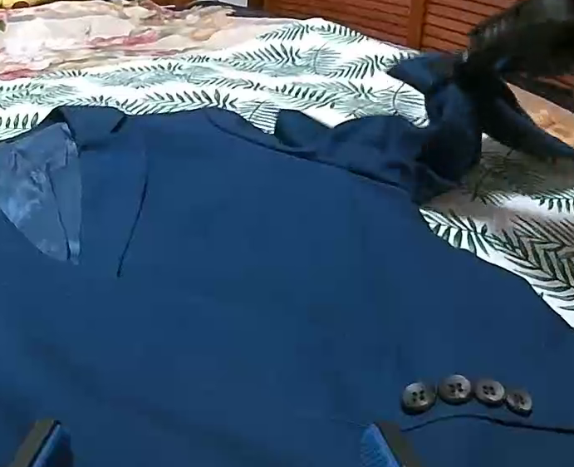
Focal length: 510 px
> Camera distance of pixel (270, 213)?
324 millimetres
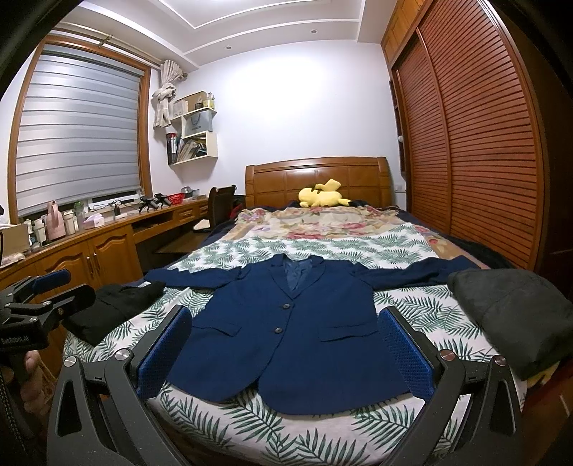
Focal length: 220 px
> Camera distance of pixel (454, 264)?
568 millimetres
